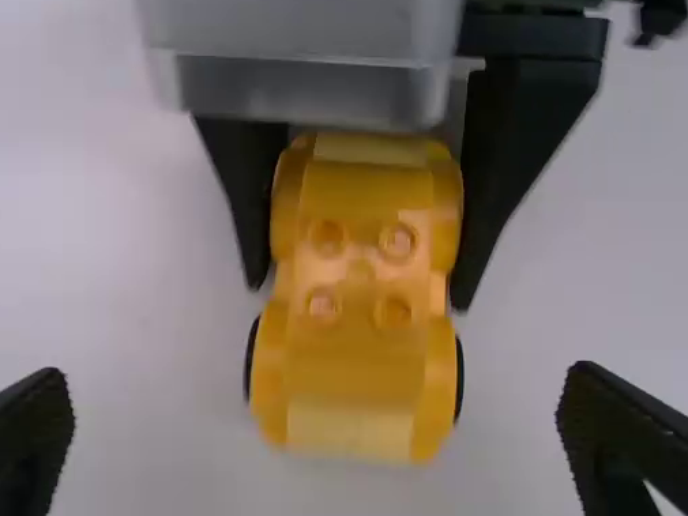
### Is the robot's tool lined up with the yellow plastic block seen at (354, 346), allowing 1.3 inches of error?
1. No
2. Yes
2

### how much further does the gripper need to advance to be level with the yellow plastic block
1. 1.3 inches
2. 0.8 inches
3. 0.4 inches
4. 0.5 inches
1

